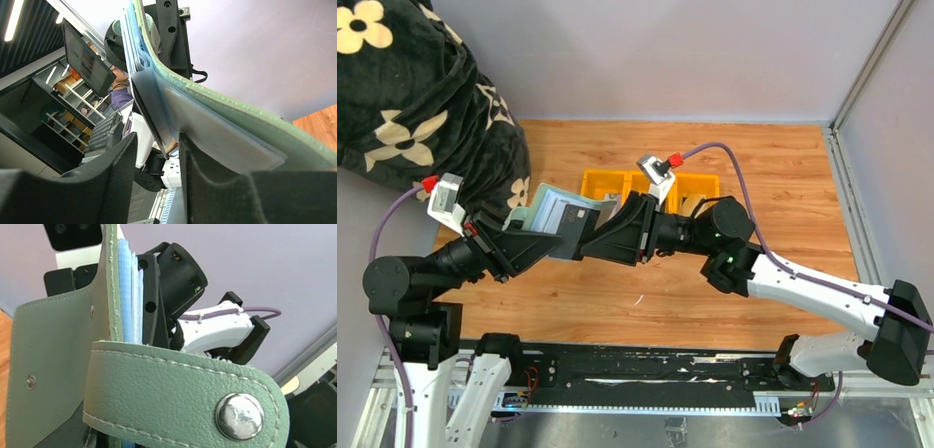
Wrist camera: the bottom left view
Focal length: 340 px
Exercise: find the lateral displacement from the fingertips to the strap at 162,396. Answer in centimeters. Around 1.1 centimeters to the right.
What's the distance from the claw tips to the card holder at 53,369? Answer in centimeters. The gap is 3.5 centimeters.
